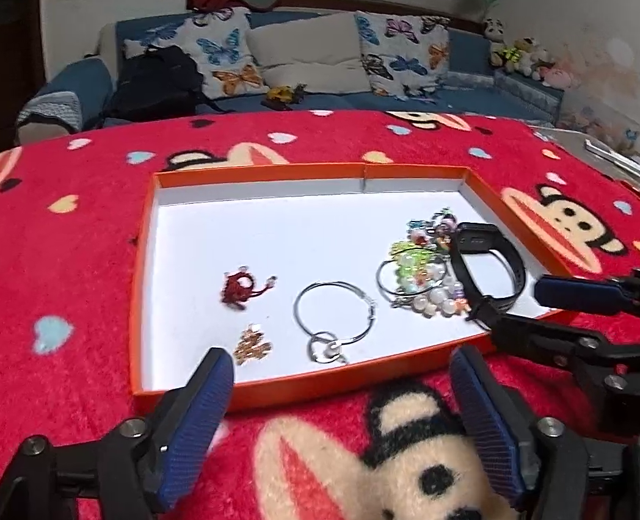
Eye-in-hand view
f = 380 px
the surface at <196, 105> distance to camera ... 49 inches
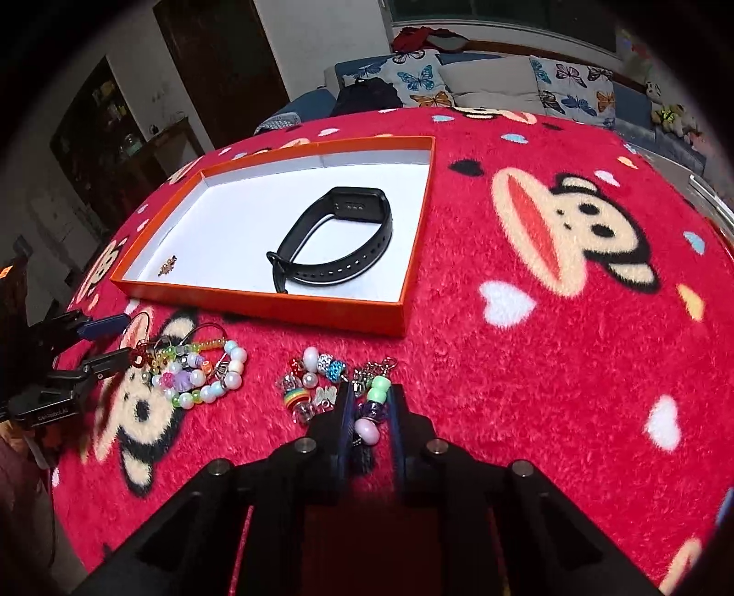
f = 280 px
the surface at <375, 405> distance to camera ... 5 inches
